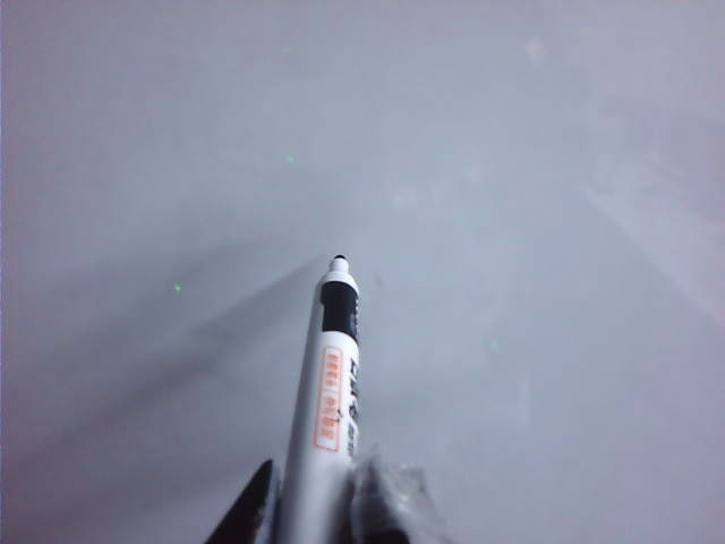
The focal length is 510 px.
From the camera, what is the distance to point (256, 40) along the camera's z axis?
218 millimetres

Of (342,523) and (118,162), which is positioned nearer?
(342,523)

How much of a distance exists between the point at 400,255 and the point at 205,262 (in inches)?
3.83

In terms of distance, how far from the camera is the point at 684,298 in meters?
0.211

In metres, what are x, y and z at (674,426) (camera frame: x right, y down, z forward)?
(0.135, 0.069, 0.229)

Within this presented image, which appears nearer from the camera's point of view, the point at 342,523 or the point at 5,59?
the point at 342,523

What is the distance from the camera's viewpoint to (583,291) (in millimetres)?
219

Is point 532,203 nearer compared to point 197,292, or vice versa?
point 532,203

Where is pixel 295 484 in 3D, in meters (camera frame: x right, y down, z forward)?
(-0.013, 0.039, 0.094)

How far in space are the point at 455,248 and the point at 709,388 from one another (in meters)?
0.123

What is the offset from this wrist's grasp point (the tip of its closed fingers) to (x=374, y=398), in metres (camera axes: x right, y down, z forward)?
(0.012, 0.027, 0.162)

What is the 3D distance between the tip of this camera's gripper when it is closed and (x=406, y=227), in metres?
0.145

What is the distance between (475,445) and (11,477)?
0.976ft

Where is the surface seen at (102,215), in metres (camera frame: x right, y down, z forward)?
(-0.133, -0.027, 0.258)

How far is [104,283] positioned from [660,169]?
26.5 cm

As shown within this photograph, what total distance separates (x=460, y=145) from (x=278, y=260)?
0.325 ft

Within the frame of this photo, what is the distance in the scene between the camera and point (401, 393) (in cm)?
25.4

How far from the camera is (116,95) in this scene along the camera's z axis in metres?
0.237

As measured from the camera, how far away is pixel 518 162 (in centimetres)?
21.0

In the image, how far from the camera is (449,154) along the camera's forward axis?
215mm

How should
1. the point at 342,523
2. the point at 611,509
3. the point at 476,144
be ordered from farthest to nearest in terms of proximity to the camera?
the point at 611,509
the point at 476,144
the point at 342,523

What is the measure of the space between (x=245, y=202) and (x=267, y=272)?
0.035 meters

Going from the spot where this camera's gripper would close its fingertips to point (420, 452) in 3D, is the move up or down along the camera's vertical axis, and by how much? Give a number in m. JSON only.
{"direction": "down", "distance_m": 0.055}

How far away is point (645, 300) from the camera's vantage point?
0.706 ft

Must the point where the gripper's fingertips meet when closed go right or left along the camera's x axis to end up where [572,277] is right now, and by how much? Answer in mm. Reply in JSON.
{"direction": "right", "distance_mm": 95}

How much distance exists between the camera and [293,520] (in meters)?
0.086

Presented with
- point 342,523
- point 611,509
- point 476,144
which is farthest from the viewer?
point 611,509
